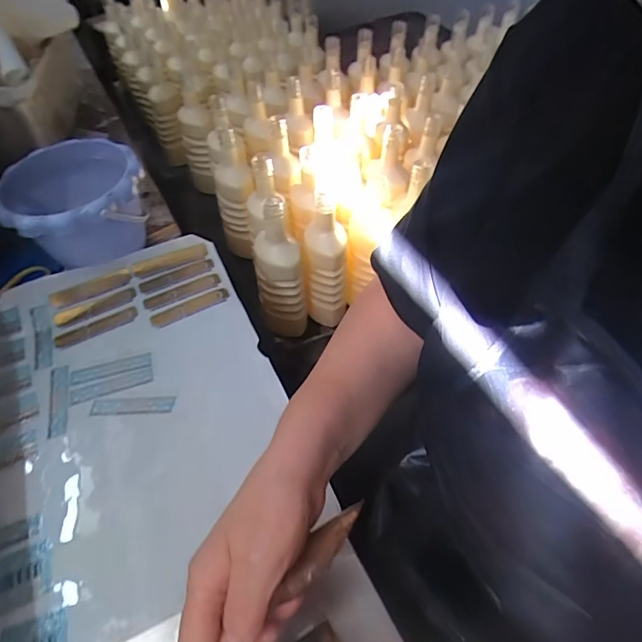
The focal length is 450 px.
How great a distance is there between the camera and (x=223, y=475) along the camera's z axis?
42.8 cm

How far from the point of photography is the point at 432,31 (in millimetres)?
1075

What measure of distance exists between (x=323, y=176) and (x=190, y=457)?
58.5 cm

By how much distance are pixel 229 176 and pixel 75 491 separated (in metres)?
0.574

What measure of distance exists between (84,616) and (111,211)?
36.5 centimetres

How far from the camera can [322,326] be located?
32.71 inches

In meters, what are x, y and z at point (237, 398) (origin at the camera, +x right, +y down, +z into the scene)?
(-0.084, 0.078, 0.454)

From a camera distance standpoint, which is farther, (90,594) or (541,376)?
(90,594)

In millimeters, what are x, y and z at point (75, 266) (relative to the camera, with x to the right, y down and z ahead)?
(-288, -64, 527)

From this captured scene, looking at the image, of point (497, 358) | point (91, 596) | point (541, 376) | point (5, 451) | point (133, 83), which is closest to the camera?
point (541, 376)

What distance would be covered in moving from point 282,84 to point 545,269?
1129mm

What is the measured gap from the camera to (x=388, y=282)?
0.384 meters

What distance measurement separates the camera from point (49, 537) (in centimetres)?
37.6

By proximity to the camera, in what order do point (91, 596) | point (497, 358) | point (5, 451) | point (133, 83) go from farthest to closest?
point (133, 83)
point (5, 451)
point (91, 596)
point (497, 358)

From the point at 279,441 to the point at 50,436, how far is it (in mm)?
269

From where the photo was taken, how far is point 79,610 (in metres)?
0.346

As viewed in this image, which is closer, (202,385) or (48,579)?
(48,579)

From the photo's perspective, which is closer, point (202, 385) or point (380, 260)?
point (380, 260)

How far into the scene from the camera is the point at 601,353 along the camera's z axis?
0.211 meters

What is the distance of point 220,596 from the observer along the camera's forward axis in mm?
262

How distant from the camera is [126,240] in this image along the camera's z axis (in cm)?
51.9

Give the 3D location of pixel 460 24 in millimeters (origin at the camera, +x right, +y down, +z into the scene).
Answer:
(340, -724, 1098)

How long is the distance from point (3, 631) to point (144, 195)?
0.518 meters
